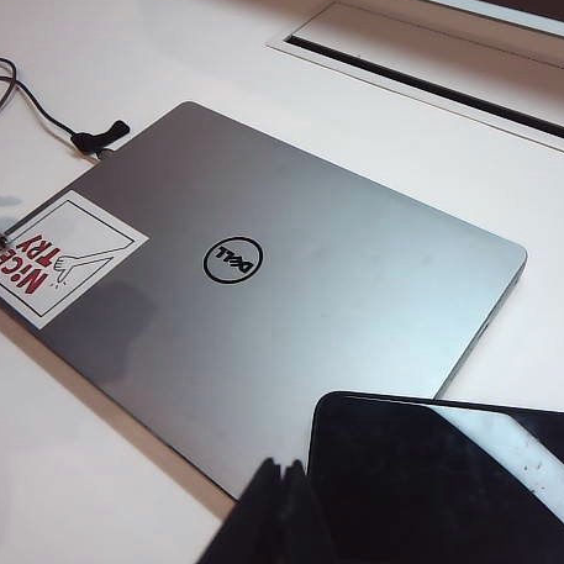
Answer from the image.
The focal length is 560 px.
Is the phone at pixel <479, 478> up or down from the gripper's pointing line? Move down.
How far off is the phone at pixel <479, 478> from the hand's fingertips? I estimate 206 millimetres.
